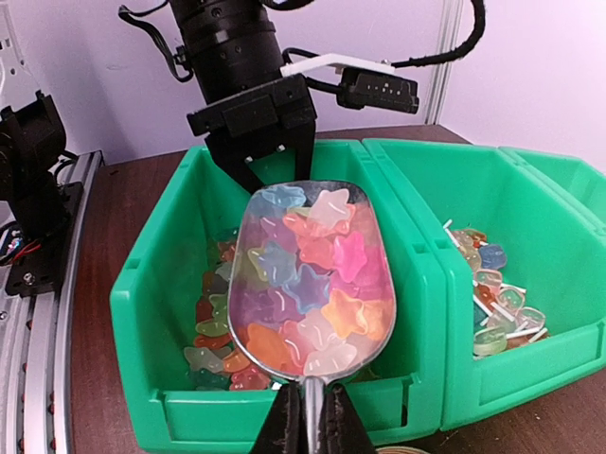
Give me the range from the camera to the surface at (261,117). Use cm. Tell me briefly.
The depth is 16.0 cm.
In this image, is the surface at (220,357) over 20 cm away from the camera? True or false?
false
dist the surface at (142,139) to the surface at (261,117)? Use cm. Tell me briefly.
Around 41.2 cm.
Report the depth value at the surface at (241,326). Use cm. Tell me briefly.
9.8 cm, roughly.
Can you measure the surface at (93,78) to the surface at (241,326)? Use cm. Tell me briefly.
Looks like 50.8 cm.
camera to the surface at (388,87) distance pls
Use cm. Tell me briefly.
Estimated at 19.6 cm.
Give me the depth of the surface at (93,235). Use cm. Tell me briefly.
30.7 cm from the camera.
